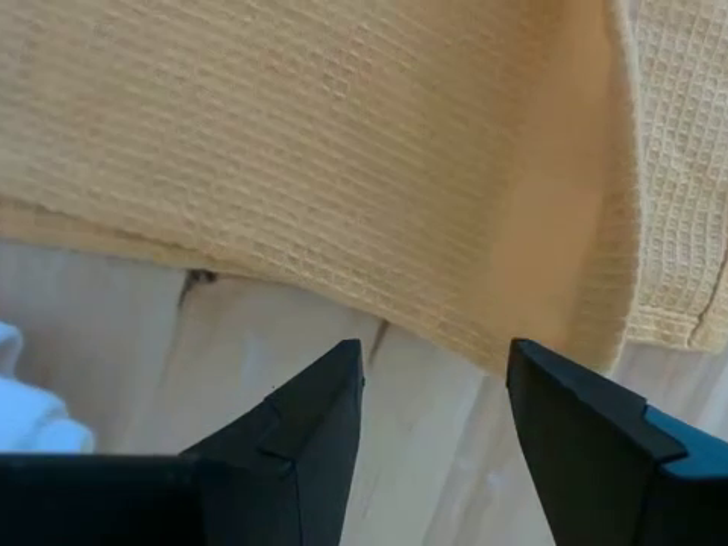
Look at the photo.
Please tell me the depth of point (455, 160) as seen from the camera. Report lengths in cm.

13.1 cm

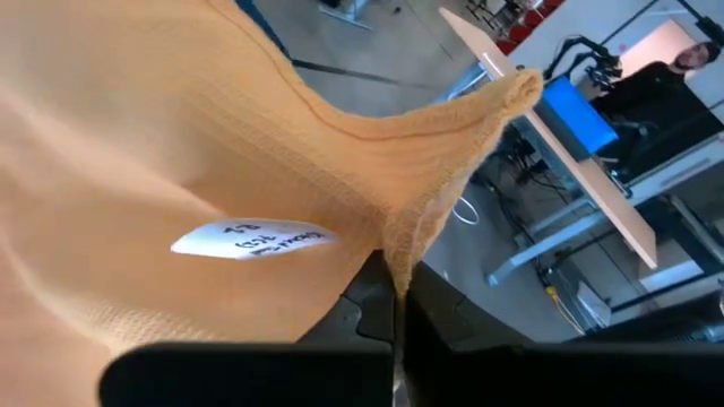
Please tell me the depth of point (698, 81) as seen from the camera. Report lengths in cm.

270.1 cm

